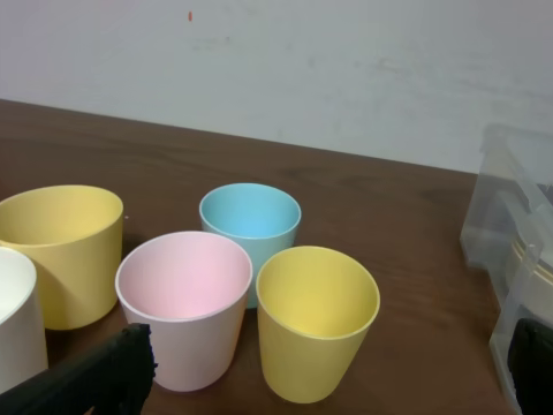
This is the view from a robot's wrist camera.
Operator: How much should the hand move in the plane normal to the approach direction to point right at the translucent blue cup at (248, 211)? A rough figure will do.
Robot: 6 cm left, then 7 cm down.
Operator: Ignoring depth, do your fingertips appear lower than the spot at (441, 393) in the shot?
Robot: Nope.
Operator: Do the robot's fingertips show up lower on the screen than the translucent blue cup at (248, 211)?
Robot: Yep.
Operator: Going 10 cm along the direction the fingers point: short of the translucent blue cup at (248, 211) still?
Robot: Yep.
